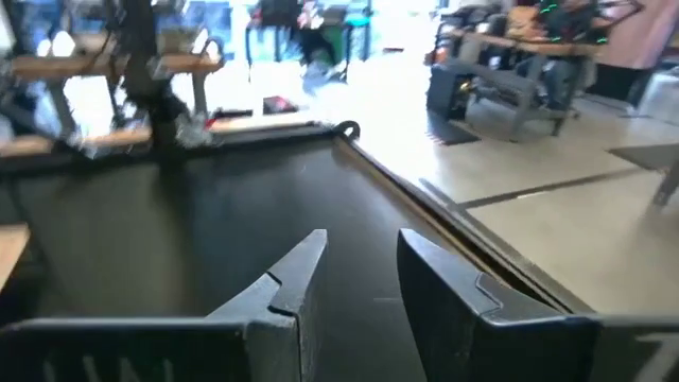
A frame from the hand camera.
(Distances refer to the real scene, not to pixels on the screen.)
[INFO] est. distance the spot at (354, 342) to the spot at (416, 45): 4.73 metres
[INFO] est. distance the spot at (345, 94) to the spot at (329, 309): 3.60 metres
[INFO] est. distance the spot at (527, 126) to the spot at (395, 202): 3.41 metres
